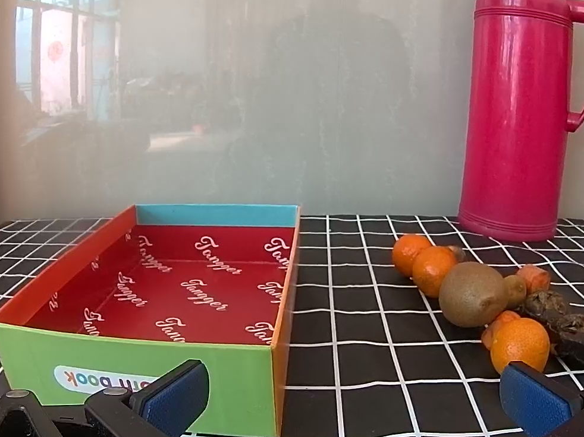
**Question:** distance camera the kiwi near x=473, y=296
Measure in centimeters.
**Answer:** 29 centimeters

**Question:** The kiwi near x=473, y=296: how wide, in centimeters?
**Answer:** 5 centimeters

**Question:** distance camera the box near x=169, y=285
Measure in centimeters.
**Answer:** 36 centimeters

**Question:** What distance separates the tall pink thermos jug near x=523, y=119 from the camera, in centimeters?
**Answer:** 48 centimeters

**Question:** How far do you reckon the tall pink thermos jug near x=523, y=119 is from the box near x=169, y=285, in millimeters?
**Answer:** 419 millimeters

